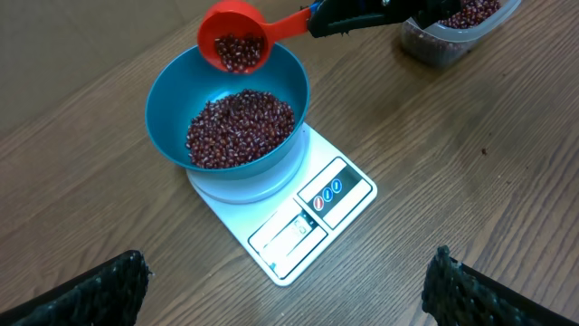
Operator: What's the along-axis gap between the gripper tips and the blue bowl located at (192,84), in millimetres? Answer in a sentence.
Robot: Ignoring sideways offset, the blue bowl located at (192,84) is ahead of the fingertips along the gripper's pointing direction by 283 millimetres.
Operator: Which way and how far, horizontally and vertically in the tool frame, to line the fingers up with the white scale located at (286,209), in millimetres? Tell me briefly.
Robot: You'd move 5 millimetres to the left and 113 millimetres down.
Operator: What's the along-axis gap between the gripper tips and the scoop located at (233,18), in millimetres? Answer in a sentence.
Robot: Ignoring sideways offset, the scoop located at (233,18) is ahead of the fingertips along the gripper's pointing direction by 204 millimetres.
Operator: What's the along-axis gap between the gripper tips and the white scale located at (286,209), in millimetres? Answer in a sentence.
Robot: Ignoring sideways offset, the white scale located at (286,209) is ahead of the fingertips along the gripper's pointing direction by 195 millimetres.
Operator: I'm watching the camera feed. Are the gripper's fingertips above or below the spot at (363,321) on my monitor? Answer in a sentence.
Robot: The gripper's fingertips appear above the spot at (363,321) in the picture.
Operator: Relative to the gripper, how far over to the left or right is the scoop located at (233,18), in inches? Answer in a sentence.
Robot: With respect to the gripper tips, the lateral displacement of the scoop located at (233,18) is 1.9 inches to the left.
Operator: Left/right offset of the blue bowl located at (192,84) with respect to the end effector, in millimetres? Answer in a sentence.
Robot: Centering the tool tip on the blue bowl located at (192,84) calls for a sideways translation of 117 millimetres to the left.
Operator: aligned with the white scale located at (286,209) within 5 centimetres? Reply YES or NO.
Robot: NO.
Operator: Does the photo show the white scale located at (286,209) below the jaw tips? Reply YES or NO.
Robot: NO.
